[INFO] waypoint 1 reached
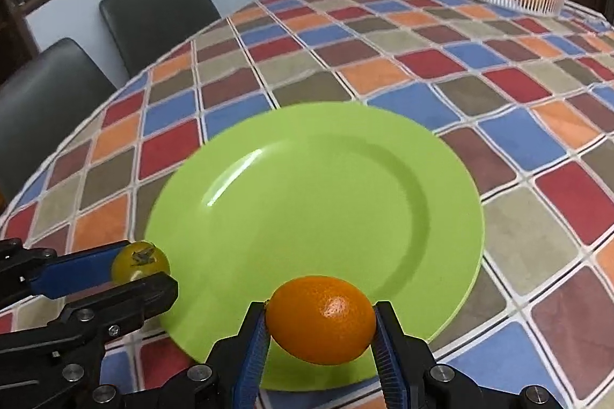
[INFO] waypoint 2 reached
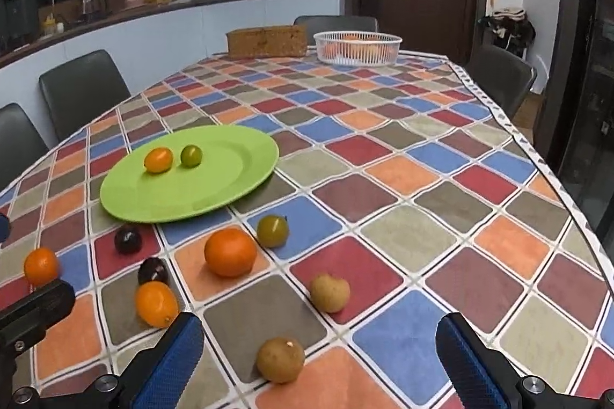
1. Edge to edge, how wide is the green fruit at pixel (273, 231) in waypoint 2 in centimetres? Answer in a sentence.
The real width of the green fruit at pixel (273, 231) in waypoint 2 is roughly 2.8 cm.
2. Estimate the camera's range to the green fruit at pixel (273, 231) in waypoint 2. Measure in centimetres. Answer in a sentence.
The green fruit at pixel (273, 231) in waypoint 2 appears at a camera distance of 26.8 cm.
